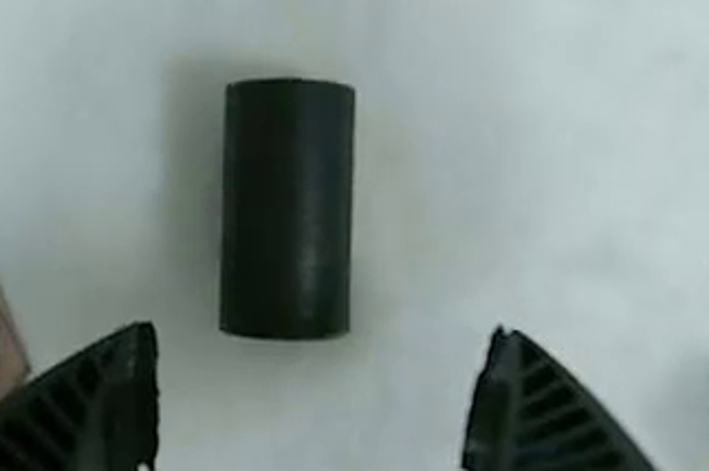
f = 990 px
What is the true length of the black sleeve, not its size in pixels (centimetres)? ~3.6 cm
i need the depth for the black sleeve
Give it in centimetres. ~13.5 cm
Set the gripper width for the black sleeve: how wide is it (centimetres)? ~1.8 cm
